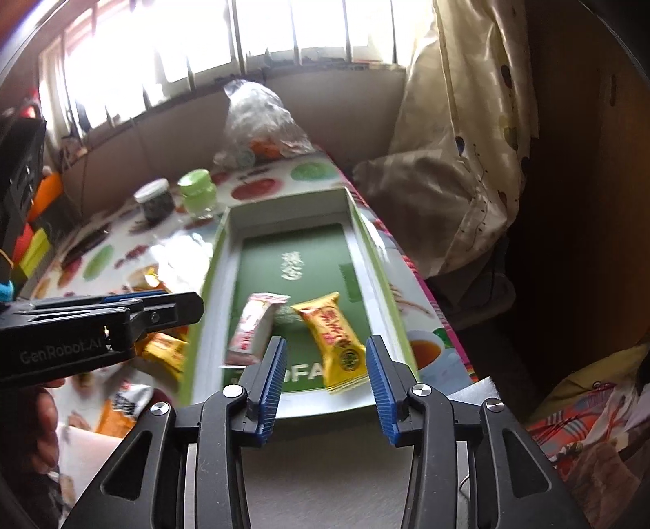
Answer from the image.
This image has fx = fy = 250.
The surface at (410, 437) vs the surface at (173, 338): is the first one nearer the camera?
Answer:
Yes
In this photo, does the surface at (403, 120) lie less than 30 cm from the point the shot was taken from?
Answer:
No
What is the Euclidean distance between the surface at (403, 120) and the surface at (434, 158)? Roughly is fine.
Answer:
Somewhere around 16 cm.
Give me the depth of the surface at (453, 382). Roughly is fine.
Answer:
Its depth is about 15 cm.
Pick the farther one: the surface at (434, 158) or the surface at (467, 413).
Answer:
The surface at (434, 158) is further.
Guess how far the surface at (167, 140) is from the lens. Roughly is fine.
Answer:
About 52 cm from the camera.
